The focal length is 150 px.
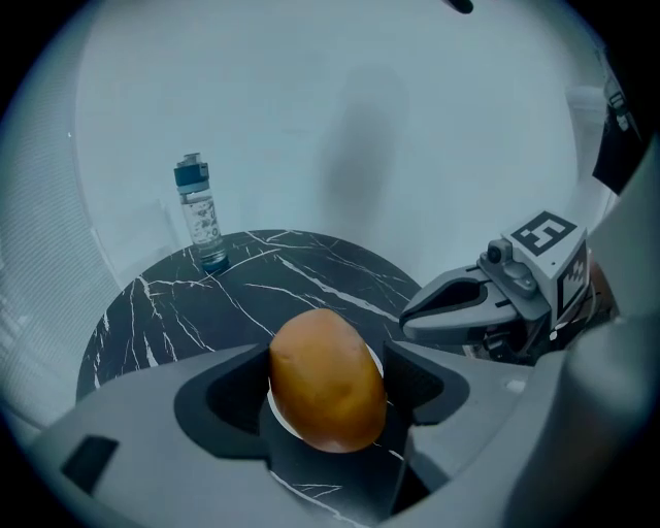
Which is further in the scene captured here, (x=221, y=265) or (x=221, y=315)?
(x=221, y=265)

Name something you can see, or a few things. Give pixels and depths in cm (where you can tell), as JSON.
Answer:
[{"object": "round table", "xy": [166, 300]}, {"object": "orange-brown potato-like food", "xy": [326, 380], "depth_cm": 6.0}, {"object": "blue cap", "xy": [192, 175]}]

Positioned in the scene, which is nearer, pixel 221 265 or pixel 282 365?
pixel 282 365

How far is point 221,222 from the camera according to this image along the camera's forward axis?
60.8 centimetres

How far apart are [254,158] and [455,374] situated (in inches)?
26.90

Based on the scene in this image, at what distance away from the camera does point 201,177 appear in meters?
0.224

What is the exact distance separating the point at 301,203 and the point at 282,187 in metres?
0.096

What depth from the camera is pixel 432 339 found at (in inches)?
4.56

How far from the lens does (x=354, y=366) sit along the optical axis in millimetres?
66

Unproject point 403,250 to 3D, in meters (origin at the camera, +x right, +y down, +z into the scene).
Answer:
(0.322, -0.062, 0.639)

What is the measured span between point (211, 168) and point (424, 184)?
0.833m

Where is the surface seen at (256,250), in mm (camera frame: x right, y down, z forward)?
(-210, -41, 419)

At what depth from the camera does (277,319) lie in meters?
0.252

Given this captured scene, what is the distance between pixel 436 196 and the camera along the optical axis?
19.87 inches

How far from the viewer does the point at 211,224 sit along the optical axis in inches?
11.12

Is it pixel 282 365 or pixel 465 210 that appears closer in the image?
pixel 282 365

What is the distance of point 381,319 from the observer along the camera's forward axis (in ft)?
0.894

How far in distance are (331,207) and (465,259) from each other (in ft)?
2.223
